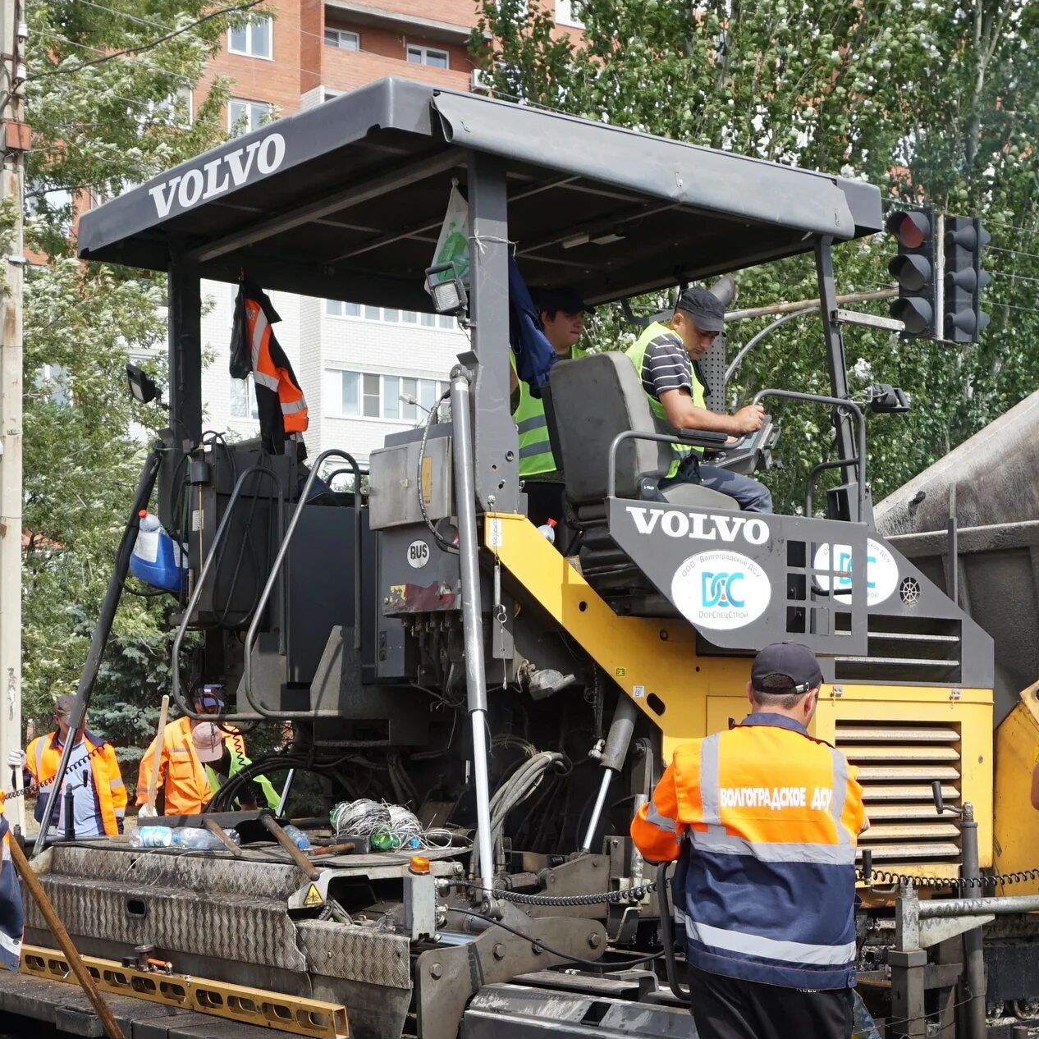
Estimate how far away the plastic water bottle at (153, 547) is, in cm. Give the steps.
Edges: (156, 514), (156, 588)
True size ≈ 26.3 cm
Size in the image = 588 − 514 = 74 px
Focal length ≈ 2030 px
Distance from the camera = focal length × true size ÷ size in the image = 2030 × 26.3 ÷ 74 = 721.5 cm
